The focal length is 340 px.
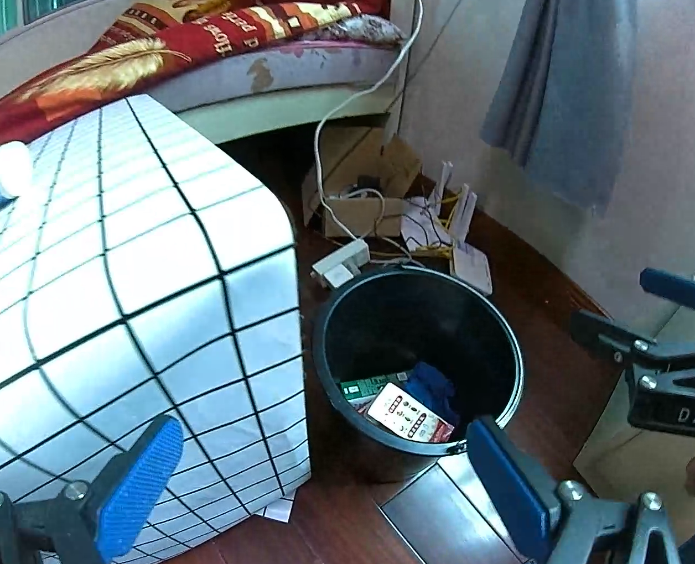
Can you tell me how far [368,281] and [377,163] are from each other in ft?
2.26

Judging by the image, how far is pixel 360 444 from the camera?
13.43 inches

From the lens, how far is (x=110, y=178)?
18.3cm

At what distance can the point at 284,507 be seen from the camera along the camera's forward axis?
0.40 metres

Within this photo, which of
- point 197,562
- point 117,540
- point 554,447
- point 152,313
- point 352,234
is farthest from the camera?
point 352,234

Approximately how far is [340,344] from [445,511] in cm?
31.5

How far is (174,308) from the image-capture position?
12.7 cm

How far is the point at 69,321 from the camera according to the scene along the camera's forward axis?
4.05 inches

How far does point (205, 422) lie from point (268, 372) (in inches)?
2.12

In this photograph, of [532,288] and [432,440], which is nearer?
[432,440]

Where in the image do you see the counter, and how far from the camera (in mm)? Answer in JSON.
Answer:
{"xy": [120, 252], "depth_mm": 126}

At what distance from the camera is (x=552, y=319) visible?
73.0cm

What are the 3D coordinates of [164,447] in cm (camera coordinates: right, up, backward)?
(-5.7, -5.1, -8.6)

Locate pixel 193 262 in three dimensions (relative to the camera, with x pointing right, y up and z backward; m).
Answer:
(-0.064, 0.009, -0.131)

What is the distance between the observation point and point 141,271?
0.400ft

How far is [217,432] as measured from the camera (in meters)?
0.20

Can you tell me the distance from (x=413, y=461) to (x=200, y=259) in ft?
1.07

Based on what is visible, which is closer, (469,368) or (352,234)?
(469,368)
